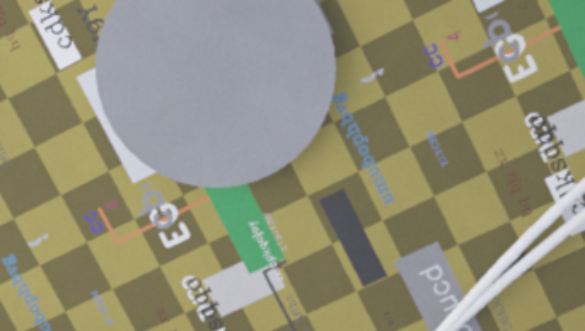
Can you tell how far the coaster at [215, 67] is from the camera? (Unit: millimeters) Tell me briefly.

The coaster at [215, 67] lies at roughly 333 millimeters from the camera.

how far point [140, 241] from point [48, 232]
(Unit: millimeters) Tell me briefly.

The distance from point [140, 241] to point [48, 232] is 40 millimeters.

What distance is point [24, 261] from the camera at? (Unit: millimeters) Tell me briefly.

From the lens, point [24, 261] is about 353 millimeters away.

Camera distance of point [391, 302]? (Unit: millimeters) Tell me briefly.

Looking through the camera, point [391, 302] is about 366 millimeters away.

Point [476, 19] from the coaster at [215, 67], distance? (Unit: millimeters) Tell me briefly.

The distance of point [476, 19] from the coaster at [215, 67] is about 107 millimeters.

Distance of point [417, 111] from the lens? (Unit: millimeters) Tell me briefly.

In camera coordinates, point [417, 111] has a depth of 346 millimeters.

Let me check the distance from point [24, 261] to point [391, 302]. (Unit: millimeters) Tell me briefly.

The direct distance between point [24, 261] and point [391, 302] works out to 159 millimeters.

